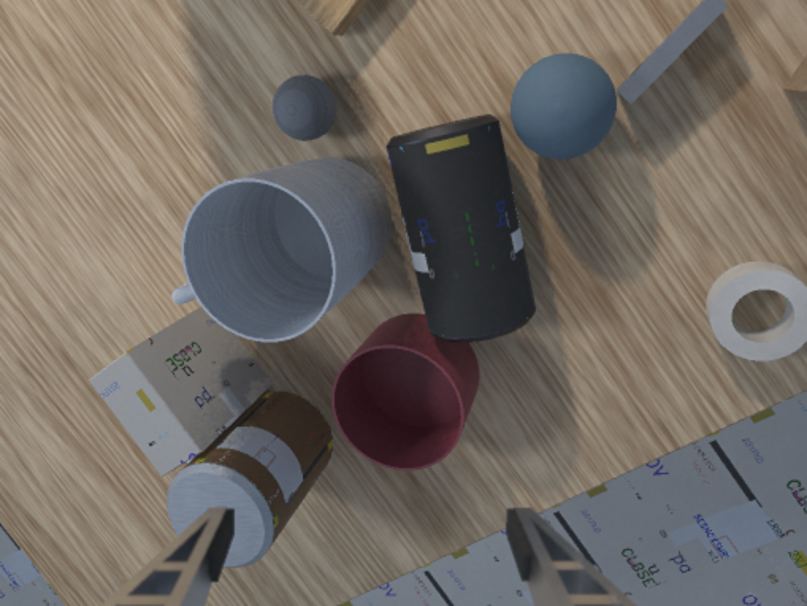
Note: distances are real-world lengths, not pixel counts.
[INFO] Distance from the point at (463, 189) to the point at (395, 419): 0.19 m
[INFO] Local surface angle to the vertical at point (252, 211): 2°
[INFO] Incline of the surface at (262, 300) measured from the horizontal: 89°
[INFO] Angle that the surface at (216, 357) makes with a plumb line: 0°
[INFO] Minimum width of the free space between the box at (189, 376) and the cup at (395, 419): 0.07 m
